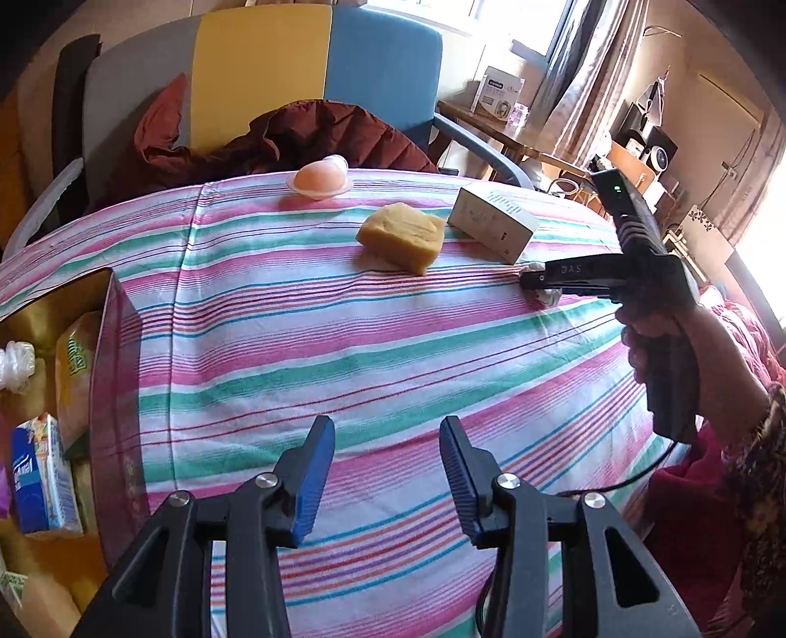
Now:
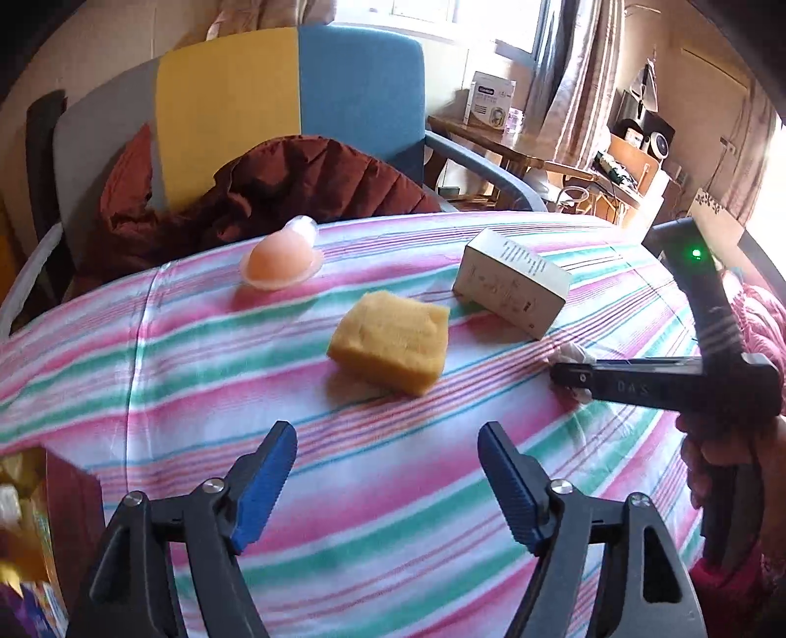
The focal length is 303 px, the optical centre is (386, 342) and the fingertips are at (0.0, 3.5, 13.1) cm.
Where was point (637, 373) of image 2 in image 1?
[574, 258]
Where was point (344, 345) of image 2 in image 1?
[371, 228]
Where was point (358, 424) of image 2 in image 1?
[376, 282]
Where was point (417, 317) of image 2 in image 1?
[423, 220]
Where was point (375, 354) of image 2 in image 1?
[393, 234]
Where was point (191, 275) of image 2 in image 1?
[238, 187]
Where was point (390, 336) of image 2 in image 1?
[404, 227]
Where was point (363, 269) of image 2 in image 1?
[380, 198]
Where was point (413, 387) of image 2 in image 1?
[418, 266]
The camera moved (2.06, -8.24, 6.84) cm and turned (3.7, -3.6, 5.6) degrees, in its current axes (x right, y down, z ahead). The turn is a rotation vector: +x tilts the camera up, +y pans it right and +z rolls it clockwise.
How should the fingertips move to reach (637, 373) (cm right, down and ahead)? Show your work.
Same point in image 1: (574, 258)
Lens distortion: too large to triangulate
Estimated depth ≈ 11.3 cm
Right of the camera ≈ 12.7 cm
Down from the camera ≈ 1.6 cm
From the fingertips = (right, down, depth) - fingertips = (12.7, 1.6, 11.3) - (0.0, 3.5, 13.1) = (12.7, -1.9, -1.8) cm
If I closed now, would that point be between the fingertips? no
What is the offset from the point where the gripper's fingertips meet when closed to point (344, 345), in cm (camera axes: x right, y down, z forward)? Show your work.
Same point in image 1: (371, 228)
Lens distortion: too large to triangulate
Estimated depth ≈ 18.3 cm
Right of the camera = (x - centre x) · depth / focal length = (344 - 386) · 18.3 / 303 = -2.5 cm
Down from the camera = (y - centre y) · depth / focal length = (345 - 342) · 18.3 / 303 = 0.2 cm
From the fingertips = (right, down, depth) - fingertips = (-2.5, 0.2, 18.3) - (0.0, 3.5, 13.1) = (-2.5, -3.3, 5.2) cm
If I closed now, would that point be between the fingertips? no
